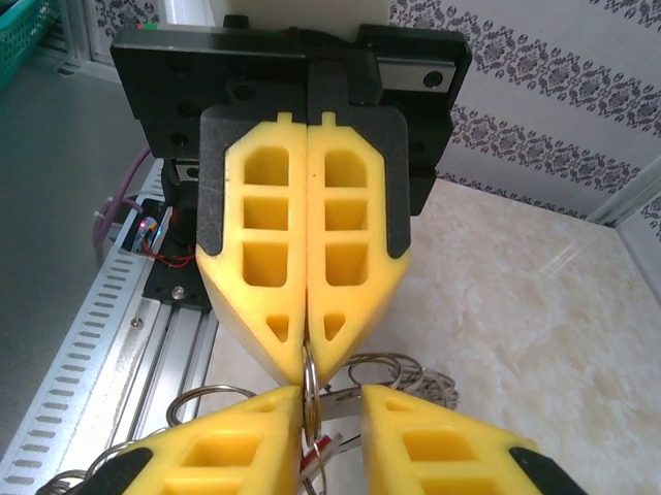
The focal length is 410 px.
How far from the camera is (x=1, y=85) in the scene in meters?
0.515

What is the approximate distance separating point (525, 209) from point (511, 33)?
0.982 ft

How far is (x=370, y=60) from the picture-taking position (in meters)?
0.112

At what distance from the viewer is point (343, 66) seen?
109mm

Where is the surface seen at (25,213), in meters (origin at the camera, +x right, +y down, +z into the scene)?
(-0.324, -0.040, 0.426)

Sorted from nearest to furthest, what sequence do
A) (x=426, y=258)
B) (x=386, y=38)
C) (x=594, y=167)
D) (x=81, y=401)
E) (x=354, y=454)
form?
(x=386, y=38) → (x=81, y=401) → (x=354, y=454) → (x=426, y=258) → (x=594, y=167)

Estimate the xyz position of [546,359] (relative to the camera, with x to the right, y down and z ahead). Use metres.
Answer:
(0.283, 0.141, 0.528)

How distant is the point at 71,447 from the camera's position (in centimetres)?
31.8

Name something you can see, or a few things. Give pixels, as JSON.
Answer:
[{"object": "keyring", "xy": [310, 384]}]

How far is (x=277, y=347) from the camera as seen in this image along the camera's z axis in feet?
0.295

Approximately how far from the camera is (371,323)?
0.097 meters

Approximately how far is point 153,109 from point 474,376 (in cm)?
46.2

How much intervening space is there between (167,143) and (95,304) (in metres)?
0.327

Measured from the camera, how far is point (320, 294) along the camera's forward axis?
0.093m

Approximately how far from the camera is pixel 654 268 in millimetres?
735

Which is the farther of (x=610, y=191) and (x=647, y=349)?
(x=610, y=191)

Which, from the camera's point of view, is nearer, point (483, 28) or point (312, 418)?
point (312, 418)

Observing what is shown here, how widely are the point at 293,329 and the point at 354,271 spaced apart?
0.022 m
